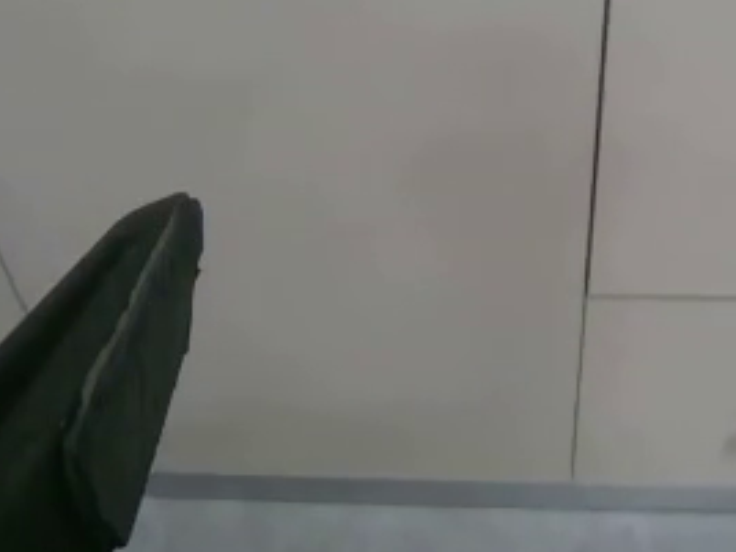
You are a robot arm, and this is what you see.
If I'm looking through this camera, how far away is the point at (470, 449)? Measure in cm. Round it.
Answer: 67 cm.
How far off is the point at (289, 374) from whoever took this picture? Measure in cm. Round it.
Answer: 64 cm.
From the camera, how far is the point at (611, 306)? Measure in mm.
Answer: 556 mm.
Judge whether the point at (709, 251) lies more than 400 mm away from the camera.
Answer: Yep.
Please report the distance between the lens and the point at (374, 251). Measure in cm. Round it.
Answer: 55 cm.
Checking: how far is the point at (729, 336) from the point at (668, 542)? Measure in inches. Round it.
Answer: 11 in.
